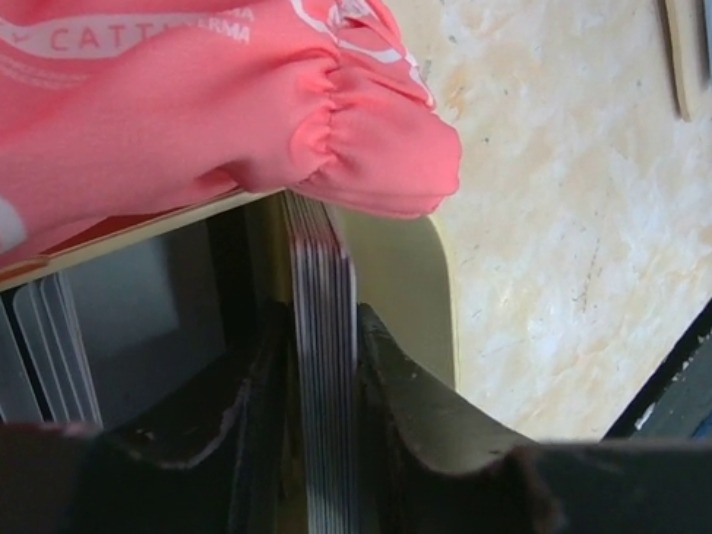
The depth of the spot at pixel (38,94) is 6 centimeters.
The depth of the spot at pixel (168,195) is 7 centimeters.
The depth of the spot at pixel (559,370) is 28 centimeters.
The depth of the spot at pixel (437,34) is 18 centimeters.
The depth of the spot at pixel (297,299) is 12 centimeters.
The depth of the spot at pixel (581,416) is 30 centimeters.
